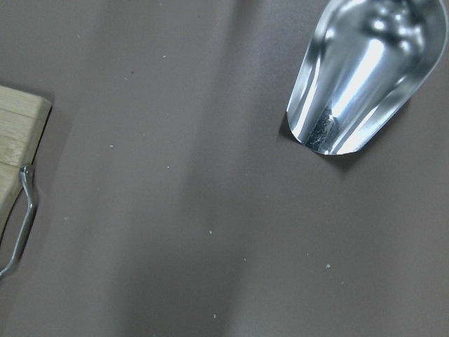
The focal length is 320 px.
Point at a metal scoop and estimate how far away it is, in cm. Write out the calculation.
Position in the image: (373, 50)
Opposite edges: (308, 49), (415, 89)
Apparent span = sqrt((415 - 308)^2 + (89 - 49)^2) = 114 px
Actual span ≈ 9.3 cm
Depth = focal length * actual span / apparent span = 320 * 9.3 / 114 = 26.1 cm
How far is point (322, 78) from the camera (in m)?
0.27
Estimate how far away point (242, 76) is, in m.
0.30
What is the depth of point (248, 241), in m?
0.28
